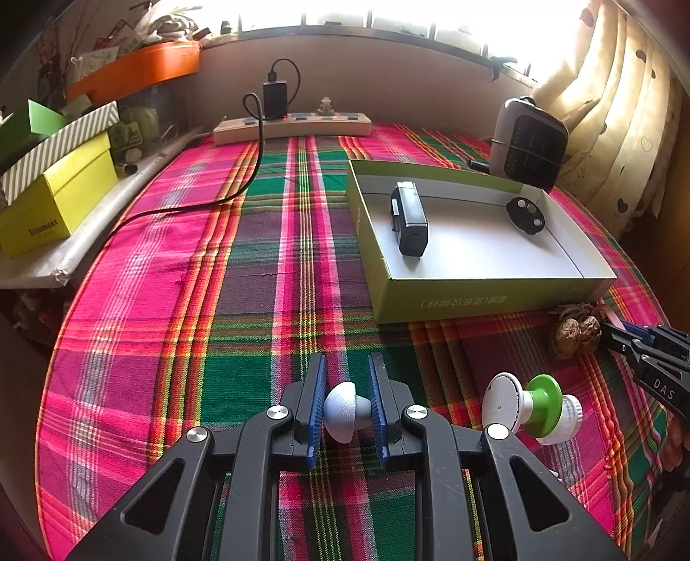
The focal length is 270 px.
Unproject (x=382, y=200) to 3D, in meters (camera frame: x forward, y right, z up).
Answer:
(0.231, 0.035, 0.085)

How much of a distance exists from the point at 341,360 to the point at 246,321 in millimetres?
58

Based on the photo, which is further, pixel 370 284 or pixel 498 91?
pixel 498 91

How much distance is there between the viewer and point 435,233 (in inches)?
8.08

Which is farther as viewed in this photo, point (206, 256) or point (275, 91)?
point (275, 91)

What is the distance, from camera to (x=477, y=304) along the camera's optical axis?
0.466ft

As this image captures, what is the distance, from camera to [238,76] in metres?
0.386

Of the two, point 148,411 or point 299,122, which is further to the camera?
point 299,122

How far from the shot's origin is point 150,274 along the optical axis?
160 mm

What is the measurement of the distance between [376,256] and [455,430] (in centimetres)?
9.3

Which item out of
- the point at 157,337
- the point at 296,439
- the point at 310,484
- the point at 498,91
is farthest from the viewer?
the point at 498,91

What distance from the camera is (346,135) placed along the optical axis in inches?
14.71

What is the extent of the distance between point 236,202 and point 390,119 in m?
0.457

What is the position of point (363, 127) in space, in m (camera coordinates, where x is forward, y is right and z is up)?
(0.364, 0.030, 0.265)

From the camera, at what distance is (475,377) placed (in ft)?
0.422

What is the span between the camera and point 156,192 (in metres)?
0.237

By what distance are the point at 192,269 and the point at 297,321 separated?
0.089 metres

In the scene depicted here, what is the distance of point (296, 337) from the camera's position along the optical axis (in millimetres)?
139

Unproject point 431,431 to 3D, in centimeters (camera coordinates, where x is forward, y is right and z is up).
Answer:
(6.7, 2.5, -4.0)

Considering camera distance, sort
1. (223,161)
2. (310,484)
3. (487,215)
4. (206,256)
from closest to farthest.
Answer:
(310,484) < (206,256) < (487,215) < (223,161)

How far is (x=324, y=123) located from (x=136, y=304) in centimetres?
36.3

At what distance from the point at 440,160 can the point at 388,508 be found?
0.400 m

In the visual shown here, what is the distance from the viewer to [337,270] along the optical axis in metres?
0.172
